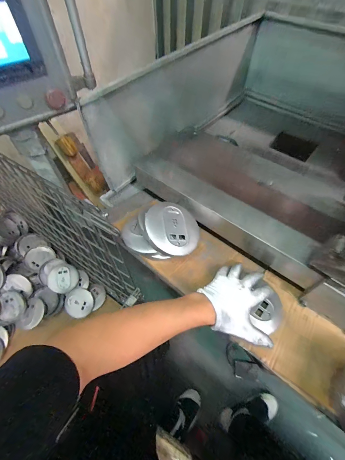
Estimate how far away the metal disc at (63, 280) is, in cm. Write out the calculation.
Endpoints: (47, 279), (79, 279)
True span ≈ 15.0 cm
Span in the image = 79 − 47 = 32 px
Focal length ≈ 220 px
Distance from the camera = focal length × true span ÷ span in the image = 220 × 15.0 ÷ 32 = 103.1 cm
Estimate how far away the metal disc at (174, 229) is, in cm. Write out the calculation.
Endpoints: (143, 229), (199, 229)
True span ≈ 12.6 cm
Span in the image = 199 − 143 = 56 px
Distance from the camera = focal length × true span ÷ span in the image = 220 × 12.6 ÷ 56 = 49.5 cm
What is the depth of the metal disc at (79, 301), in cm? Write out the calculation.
Endpoints: (79, 287), (79, 319)
True span ≈ 14.7 cm
Span in the image = 319 − 287 = 32 px
Distance from the camera = focal length × true span ÷ span in the image = 220 × 14.7 ÷ 32 = 101.1 cm
